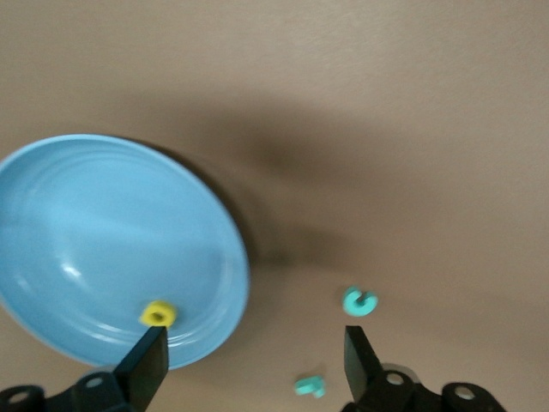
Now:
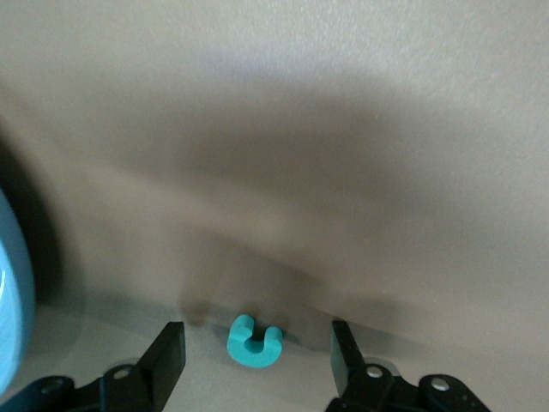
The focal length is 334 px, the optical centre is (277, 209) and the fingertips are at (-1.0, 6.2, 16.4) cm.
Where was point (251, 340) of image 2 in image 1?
[359, 299]
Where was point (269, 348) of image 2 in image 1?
[370, 302]
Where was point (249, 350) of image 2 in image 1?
[357, 306]
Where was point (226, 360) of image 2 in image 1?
[339, 316]
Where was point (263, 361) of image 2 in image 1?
[366, 310]
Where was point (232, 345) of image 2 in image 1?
[345, 304]
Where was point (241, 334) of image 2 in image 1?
[353, 296]
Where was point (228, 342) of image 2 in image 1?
[343, 302]
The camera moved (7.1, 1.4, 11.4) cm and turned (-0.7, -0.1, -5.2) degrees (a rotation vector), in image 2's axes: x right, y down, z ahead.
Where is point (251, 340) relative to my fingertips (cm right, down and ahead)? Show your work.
Same point in image 1: (359, 299)
Lens distortion: small
Without the rotation = (359, 299) rotated by (0.7, 0.1, 5.2) degrees = (351, 302)
Disparity in x = 351 - 251 = 100 px
Pixels from centre = 351 - 277 = 74 px
Depth = (focal length × move right - pixels from centre × move ahead) / disparity = (334 × 7.1 - 74 × 11.4) / 100 = (2371.4 - 843.6) / 100 = 1527.8 / 100 = 15.3 cm
Right of the camera = (x - centre x) × depth / focal length = (251 - 277) × 15.3 / 334 = -1.2 cm
Down from the camera = (y - centre y) × depth / focal length = (340 - 209) × 15.3 / 334 = 6.0 cm
Offset = (right, down, depth) - fingertips = (-1.2, 6.0, 15.3) - (-1.0, 6.2, 16.4) = (-0.2, -0.2, -1.1) cm
Between the fingers? yes
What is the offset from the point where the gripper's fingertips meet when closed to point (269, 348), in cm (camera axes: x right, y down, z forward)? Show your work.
Same point in image 1: (370, 302)
Lens distortion: small
Without the rotation = (370, 302) rotated by (0.7, 0.1, 5.2) degrees = (362, 306)
Disparity in x = 362 - 269 = 93 px
Pixels from centre = 362 - 277 = 85 px
Depth = (focal length × move right - pixels from centre × move ahead) / disparity = (334 × 7.1 - 85 × 11.4) / 93 = (2371.4 - 969) / 93 = 1402.4 / 93 = 15.1 cm
Right of the camera = (x - centre x) × depth / focal length = (269 - 277) × 15.1 / 334 = -0.4 cm
Down from the camera = (y - centre y) × depth / focal length = (348 - 209) × 15.1 / 334 = 6.3 cm
Offset = (right, down, depth) - fingertips = (-0.4, 6.3, 15.1) - (-1.0, 6.2, 16.4) = (0.6, 0.1, -1.3) cm
Between the fingers? yes
